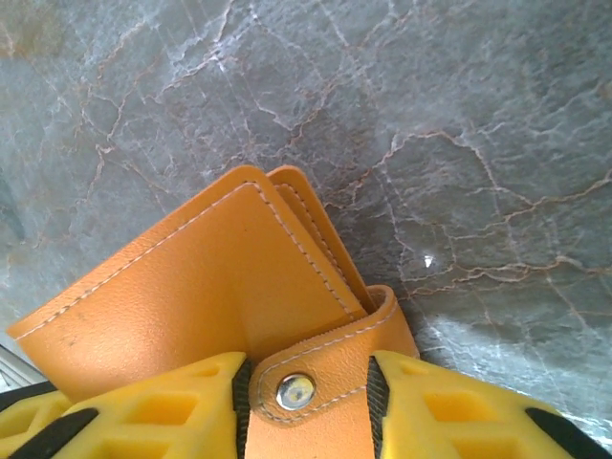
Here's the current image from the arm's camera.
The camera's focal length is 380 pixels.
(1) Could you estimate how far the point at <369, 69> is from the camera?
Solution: 0.086m
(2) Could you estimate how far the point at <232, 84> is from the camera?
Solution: 0.109m
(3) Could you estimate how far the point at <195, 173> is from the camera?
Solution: 0.134m
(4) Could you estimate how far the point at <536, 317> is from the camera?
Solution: 0.087m
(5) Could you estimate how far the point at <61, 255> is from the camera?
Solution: 0.239m
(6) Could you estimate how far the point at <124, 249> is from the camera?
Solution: 0.083m
